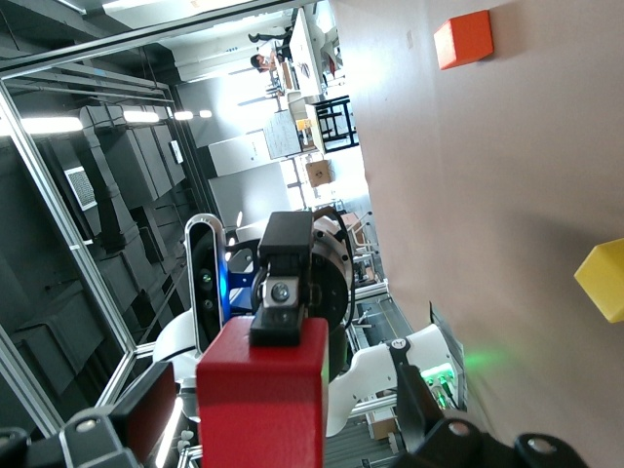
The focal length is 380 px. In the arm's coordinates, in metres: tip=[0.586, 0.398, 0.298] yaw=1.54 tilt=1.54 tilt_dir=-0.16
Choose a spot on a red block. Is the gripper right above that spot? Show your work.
Red block: at (264, 400)
Spot straight below the gripper: (289, 372)
Gap right in the picture ~ 0.009 m, after correcting for the viewing angle (in raw pixels, the point is left of the landing spot)
Gap up in the picture ~ -0.001 m
Picture right, in the arm's axes = (cos(yaw), sin(yaw)) = (cos(1.54), sin(1.54)) = (0.031, 1.000)
Picture up, in the arm's axes = (-sin(yaw), cos(yaw)) = (-1.000, 0.031)
Move = gap right * picture right + gap up * picture up = 0.009 * (0.031, 1.000) + (-0.001) * (-1.000, 0.031) = (0.001, 0.009) m
Target = tip + move = (0.586, 0.398) + (0.001, 0.009) = (0.587, 0.407) m
Length of the move = sqrt(0.001**2 + 0.009**2) = 0.009 m
Lined up (within 0.02 m)? 0.009 < 0.02, so yes
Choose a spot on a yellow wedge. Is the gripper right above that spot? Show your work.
Yellow wedge: at (604, 278)
Spot straight below the gripper: (289, 372)
Gap right in the picture ~ 0.035 m
Gap up in the picture ~ -0.133 m, after correcting for the viewing angle (in raw pixels, the point is above the landing spot)
Picture right, in the arm's axes = (cos(yaw), sin(yaw)) = (cos(1.54), sin(1.54)) = (0.031, 1.000)
Picture up, in the arm's axes = (-sin(yaw), cos(yaw)) = (-1.000, 0.031)
Move = gap right * picture right + gap up * picture up = 0.035 * (0.031, 1.000) + (-0.133) * (-1.000, 0.031) = (0.134, 0.031) m
Target = tip + move = (0.586, 0.398) + (0.134, 0.031) = (0.720, 0.429) m
Length of the move = sqrt(0.134**2 + 0.031**2) = 0.138 m
Lined up (within 0.02 m)? 0.138 >= 0.02, so no
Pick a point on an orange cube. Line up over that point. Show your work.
Orange cube: at (463, 40)
Spot straight below the gripper: (289, 372)
Gap right in the picture ~ -0.239 m, after correcting for the viewing angle (in raw pixels, the point is right of the landing spot)
Gap up in the picture ~ -0.273 m, after correcting for the viewing angle (in raw pixels, the point is above the landing spot)
Picture right, in the arm's axes = (cos(yaw), sin(yaw)) = (cos(1.54), sin(1.54)) = (0.031, 1.000)
Picture up, in the arm's axes = (-sin(yaw), cos(yaw)) = (-1.000, 0.031)
Move = gap right * picture right + gap up * picture up = -0.239 * (0.031, 1.000) + (-0.273) * (-1.000, 0.031) = (0.266, -0.247) m
Target = tip + move = (0.586, 0.398) + (0.266, -0.247) = (0.852, 0.151) m
Length of the move = sqrt(0.266**2 + (-0.247)**2) = 0.363 m
Lined up already (within 0.02 m)? 0.363 >= 0.02, so no
